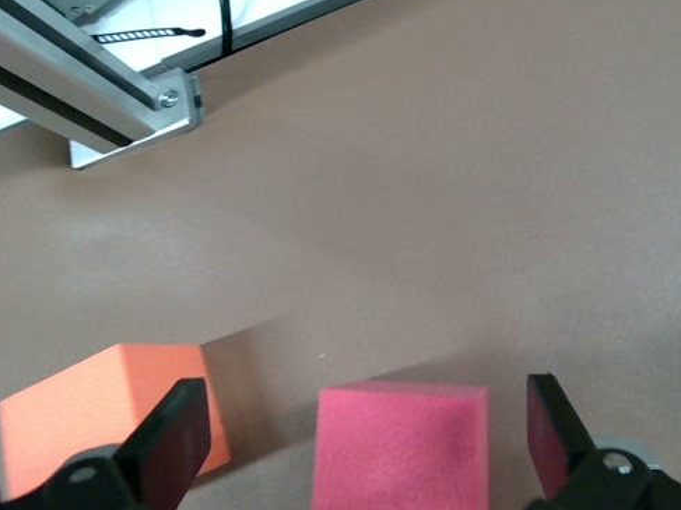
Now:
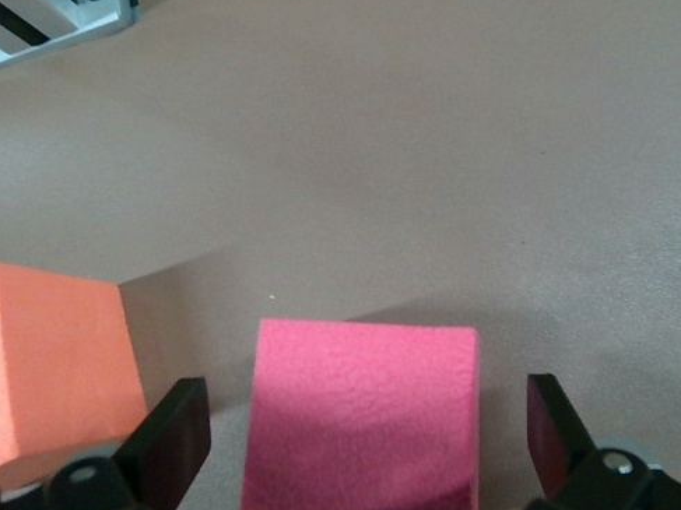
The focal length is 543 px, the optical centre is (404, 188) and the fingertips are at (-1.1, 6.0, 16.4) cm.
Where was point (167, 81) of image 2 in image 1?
[230, 175]
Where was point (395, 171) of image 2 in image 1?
[417, 249]
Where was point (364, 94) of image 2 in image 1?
[390, 185]
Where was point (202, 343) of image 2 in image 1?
[267, 393]
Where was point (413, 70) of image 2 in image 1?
[429, 163]
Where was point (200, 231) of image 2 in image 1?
[262, 301]
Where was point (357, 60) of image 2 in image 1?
[383, 156]
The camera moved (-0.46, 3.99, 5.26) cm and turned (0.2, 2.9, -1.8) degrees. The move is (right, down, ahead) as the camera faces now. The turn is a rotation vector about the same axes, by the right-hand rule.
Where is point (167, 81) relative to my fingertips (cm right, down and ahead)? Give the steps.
Same point in image 1: (230, 175)
Lens distortion: small
Without the rotation = (230, 175) rotated by (-0.2, -2.9, 1.8) degrees = (200, 171)
Disparity in y = 171 − 81 = 90 px
Pixels from centre = 171 − 188 = -17 px
Depth = (focal length × move down − pixels from centre × move ahead) / disparity = (543 × 3.99 − (-17) × 5.26) / 90 = (2166.57 − (-89.42)) / 90 = 2255.99 / 90 = 25.1 cm
Right of the camera ≈ -11.1 cm
Down from the camera ≈ -5.0 cm
From the fingertips = (right, down, depth) − fingertips = (-11.1, -5.0, 25.1) − (-1.1, 6.0, 16.4) = (-10.0, -11.0, 8.7) cm
Would closing now pinch that exact spot? no
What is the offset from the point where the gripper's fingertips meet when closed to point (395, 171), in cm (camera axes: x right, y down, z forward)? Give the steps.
Same point in image 1: (417, 249)
Lens distortion: small
Without the rotation = (417, 249) rotated by (-0.2, -2.9, 1.8) degrees = (388, 251)
Disparity in y = 251 − 171 = 80 px
Pixels from centre = 251 − 188 = 63 px
Depth = (focal length × move down − pixels from centre × move ahead) / disparity = (543 × 3.99 − 63 × 5.26) / 80 = (2166.57 − 331.38) / 80 = 1835.19 / 80 = 22.9 cm
Right of the camera = (x − centre x) × depth / focal length = (395 − 404) × 22.9 / 543 = -0.4 cm
Down from the camera = (y − centre y) × depth / focal length = (171 − 188) × 22.9 / 543 = -0.7 cm
From the fingertips = (right, down, depth) − fingertips = (-0.4, -0.7, 22.9) − (-1.1, 6.0, 16.4) = (0.7, -6.7, 6.5) cm
Would closing now pinch that exact spot? no
